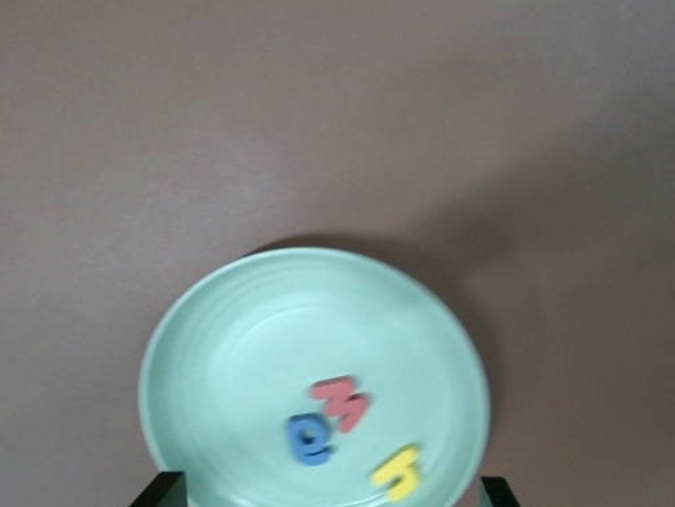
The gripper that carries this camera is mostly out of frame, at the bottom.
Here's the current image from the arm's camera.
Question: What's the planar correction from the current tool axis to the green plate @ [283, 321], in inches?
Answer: 1.5 inches to the left / 1.6 inches up.

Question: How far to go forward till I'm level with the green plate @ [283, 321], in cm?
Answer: 14.6 centimetres.

